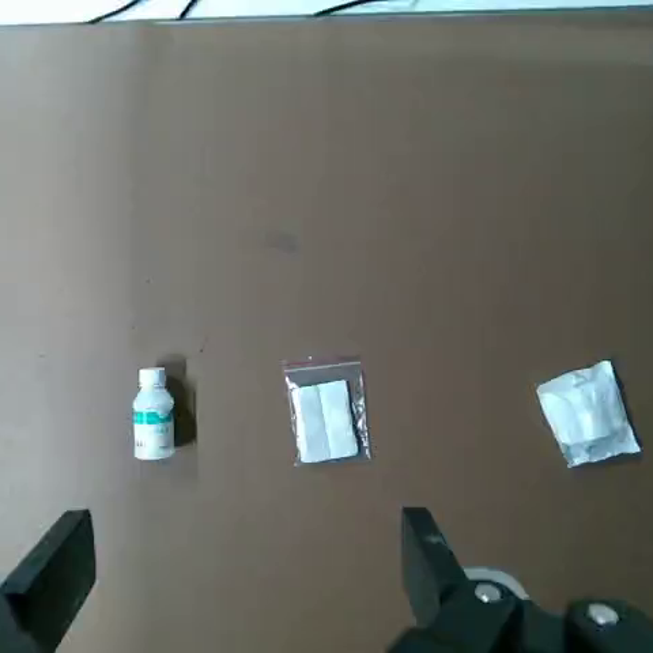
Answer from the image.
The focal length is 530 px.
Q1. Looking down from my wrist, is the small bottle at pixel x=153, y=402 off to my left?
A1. Yep.

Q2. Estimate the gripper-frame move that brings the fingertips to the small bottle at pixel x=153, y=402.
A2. Left by 13.4 cm / down by 7.5 cm / forward by 42.1 cm.

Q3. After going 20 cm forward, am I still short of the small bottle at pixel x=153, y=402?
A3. Yep.

